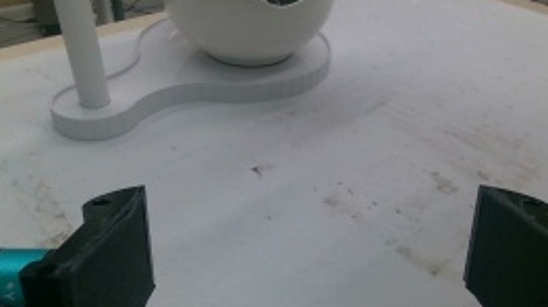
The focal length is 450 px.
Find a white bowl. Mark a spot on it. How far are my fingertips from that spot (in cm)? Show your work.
Where the fingertips would meet: pixel (308, 239), depth ≈ 11.4 cm
White bowl: pixel (250, 32), depth ≈ 32.0 cm
Ahead = object depth − fingertip depth = 32.0 − 11.4 = 20.6 cm
Right of the fingertips ≈ -2.4 cm
Down from the fingertips ≈ -13.4 cm
Straight-line distance = √(ahead² + right² + down²) = √(20.6² + (-2.4)² + (-13.4)²) = 24.7 cm
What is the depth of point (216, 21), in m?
0.317
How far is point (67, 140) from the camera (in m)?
0.297
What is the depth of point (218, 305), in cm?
20.6
